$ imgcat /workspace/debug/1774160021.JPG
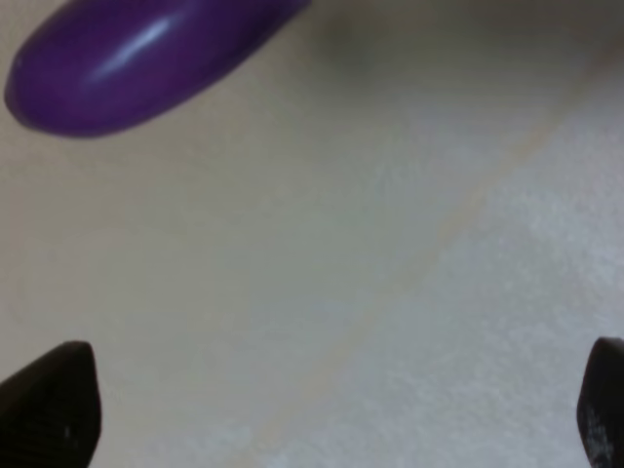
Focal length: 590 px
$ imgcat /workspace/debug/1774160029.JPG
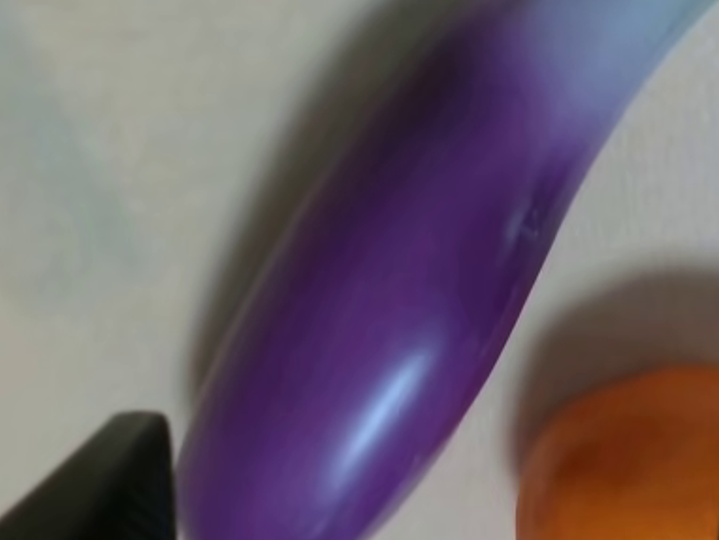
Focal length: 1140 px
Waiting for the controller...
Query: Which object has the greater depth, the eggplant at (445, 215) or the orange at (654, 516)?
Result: the orange
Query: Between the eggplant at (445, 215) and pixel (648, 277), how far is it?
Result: 64 millimetres
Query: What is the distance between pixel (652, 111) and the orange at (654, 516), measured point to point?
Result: 71 millimetres
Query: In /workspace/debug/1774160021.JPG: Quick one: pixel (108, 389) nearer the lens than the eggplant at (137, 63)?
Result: no
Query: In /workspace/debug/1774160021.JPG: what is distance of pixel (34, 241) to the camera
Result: 259 millimetres
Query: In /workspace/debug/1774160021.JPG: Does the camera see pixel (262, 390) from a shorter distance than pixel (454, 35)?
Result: no
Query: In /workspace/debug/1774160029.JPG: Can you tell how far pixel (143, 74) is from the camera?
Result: 206 millimetres
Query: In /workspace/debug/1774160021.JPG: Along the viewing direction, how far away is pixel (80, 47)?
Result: 167 millimetres
